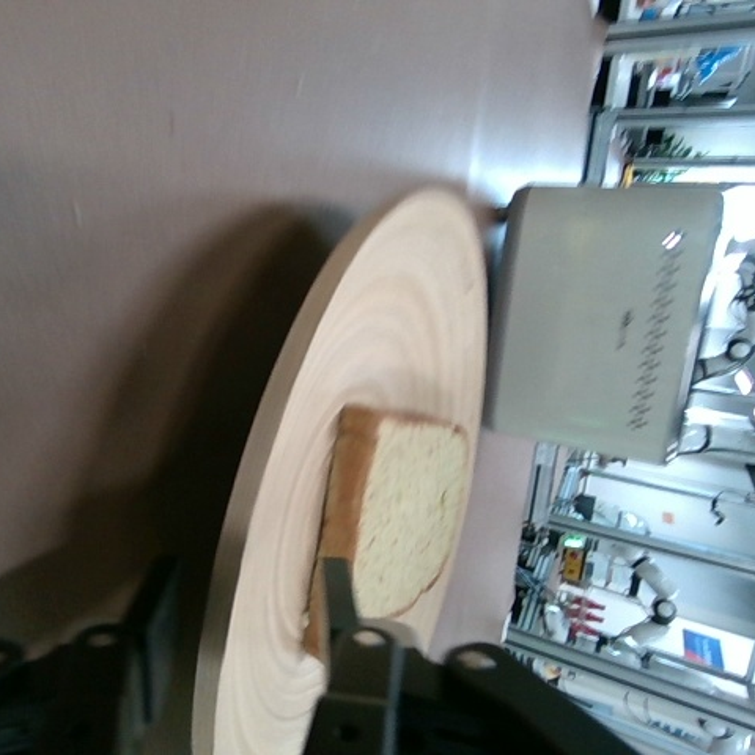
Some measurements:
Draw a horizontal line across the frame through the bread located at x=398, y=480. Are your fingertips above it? No.
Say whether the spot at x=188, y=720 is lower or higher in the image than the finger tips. In the image, the spot at x=188, y=720 appears lower than the finger tips.
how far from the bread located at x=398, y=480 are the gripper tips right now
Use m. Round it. It measures 0.12m.
